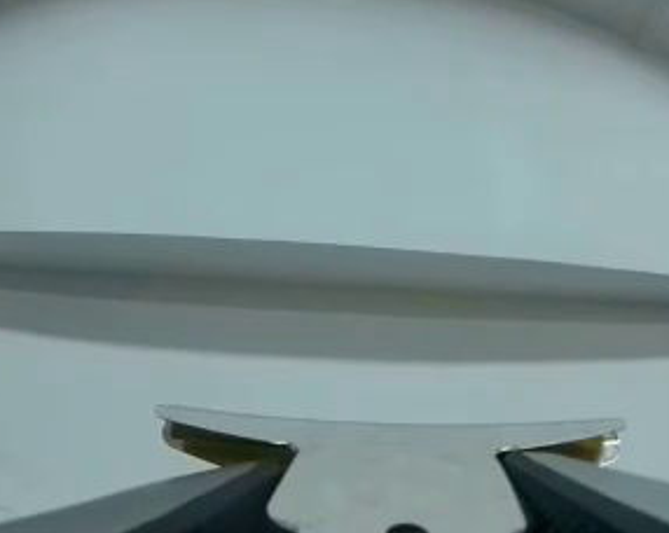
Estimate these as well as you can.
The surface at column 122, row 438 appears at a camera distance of 21.9 inches.
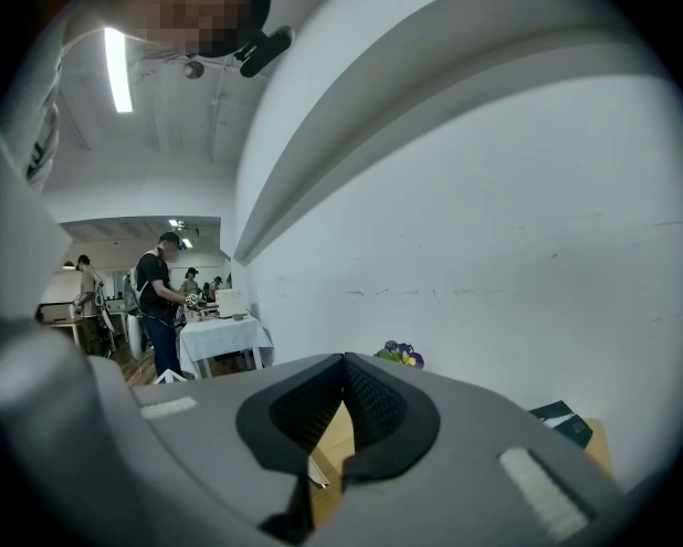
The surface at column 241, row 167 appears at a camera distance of 60.3 inches.
